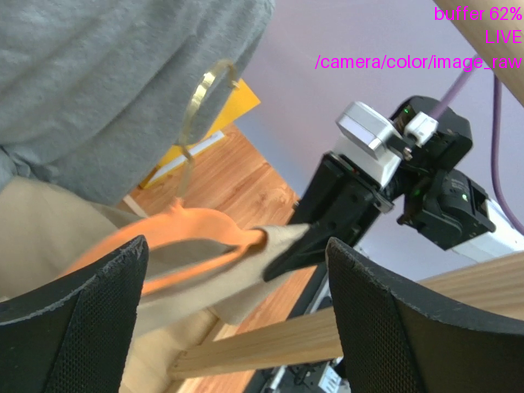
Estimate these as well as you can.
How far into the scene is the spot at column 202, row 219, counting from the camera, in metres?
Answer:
0.207
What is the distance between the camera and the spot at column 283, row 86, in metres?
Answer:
0.824
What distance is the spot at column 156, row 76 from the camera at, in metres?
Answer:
0.360
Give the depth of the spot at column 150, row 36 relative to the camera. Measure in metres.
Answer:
0.298
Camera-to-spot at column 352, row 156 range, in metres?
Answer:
0.324
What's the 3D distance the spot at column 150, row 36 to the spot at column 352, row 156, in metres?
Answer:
0.205
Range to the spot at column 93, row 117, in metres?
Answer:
0.366
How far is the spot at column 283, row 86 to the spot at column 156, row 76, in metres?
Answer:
0.507
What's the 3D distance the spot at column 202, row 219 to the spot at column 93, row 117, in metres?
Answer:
0.236
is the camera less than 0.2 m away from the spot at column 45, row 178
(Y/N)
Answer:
N
